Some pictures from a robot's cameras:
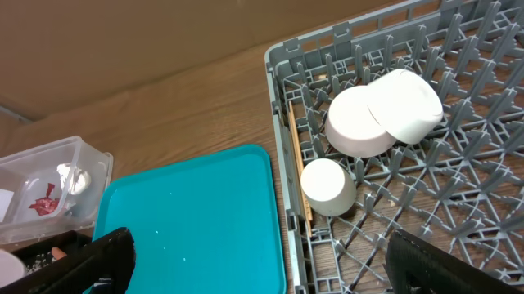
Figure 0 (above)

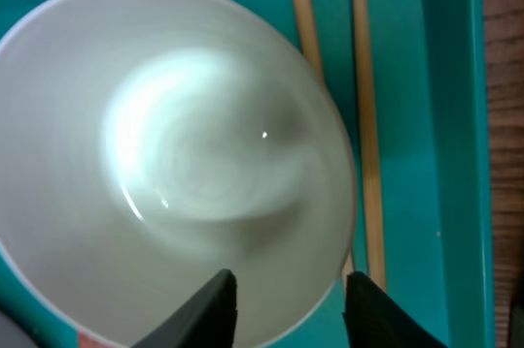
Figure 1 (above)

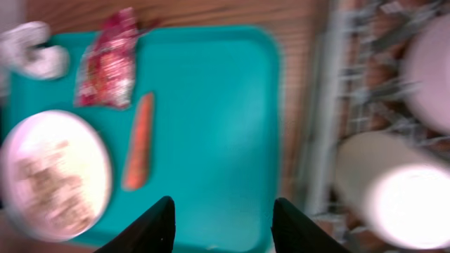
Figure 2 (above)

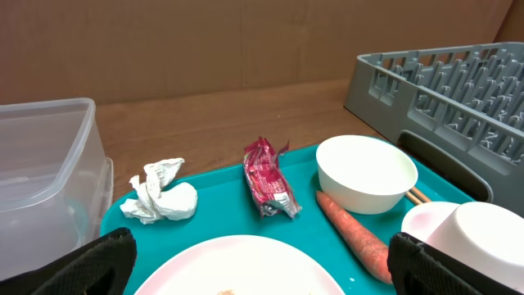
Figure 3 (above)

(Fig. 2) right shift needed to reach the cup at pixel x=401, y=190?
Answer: Yes.
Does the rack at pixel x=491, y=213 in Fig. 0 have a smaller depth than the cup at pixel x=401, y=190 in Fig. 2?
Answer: No.
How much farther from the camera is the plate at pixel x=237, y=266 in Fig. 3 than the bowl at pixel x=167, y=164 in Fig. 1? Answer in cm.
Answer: 11.3 centimetres.
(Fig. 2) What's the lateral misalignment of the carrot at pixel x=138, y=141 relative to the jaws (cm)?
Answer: 11.2 centimetres left.
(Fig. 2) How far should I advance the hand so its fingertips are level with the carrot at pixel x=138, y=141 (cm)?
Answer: About 19.1 centimetres.
